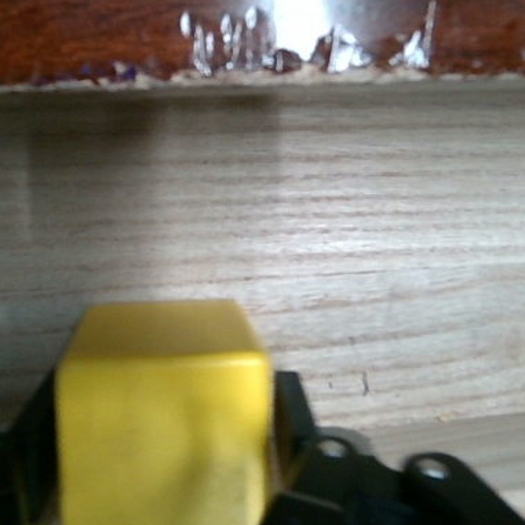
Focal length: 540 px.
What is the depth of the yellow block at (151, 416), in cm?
12.2
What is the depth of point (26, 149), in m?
0.159
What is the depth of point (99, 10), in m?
0.075
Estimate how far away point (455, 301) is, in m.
0.180
